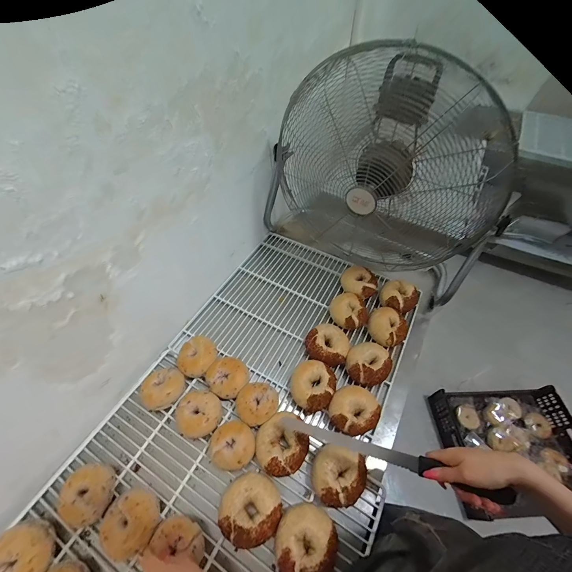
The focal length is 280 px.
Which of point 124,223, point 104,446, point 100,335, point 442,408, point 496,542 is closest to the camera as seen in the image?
point 496,542

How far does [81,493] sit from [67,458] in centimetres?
9.8

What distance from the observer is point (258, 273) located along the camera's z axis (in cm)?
88.5

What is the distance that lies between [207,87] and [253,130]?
0.19 metres

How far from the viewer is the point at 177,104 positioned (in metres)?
0.47

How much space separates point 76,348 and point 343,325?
1.935 ft

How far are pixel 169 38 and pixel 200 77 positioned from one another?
0.08 m

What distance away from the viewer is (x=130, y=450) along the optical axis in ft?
1.98

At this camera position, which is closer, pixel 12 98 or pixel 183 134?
pixel 12 98

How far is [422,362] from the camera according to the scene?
143.8 cm

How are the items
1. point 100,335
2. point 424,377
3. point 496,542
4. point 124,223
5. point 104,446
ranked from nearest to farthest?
point 496,542 → point 124,223 → point 100,335 → point 104,446 → point 424,377

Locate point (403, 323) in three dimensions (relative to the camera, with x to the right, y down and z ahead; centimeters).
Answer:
(30.7, 9.7, 72.2)

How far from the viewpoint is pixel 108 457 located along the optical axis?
0.59 meters

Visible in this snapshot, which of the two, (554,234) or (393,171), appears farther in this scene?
(554,234)

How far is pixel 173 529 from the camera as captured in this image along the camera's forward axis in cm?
48.7

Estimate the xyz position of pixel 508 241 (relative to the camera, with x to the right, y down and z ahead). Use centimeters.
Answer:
(116.2, -23.4, 144.7)

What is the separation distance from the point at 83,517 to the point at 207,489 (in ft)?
0.71

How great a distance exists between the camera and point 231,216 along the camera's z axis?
751 millimetres

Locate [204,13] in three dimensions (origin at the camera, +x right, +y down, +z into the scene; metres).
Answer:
(-0.127, -0.424, 0.431)

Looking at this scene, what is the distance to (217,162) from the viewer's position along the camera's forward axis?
0.62 metres

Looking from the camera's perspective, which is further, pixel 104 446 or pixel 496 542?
pixel 104 446

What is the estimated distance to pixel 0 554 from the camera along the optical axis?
453 millimetres

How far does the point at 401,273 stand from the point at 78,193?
0.80 metres
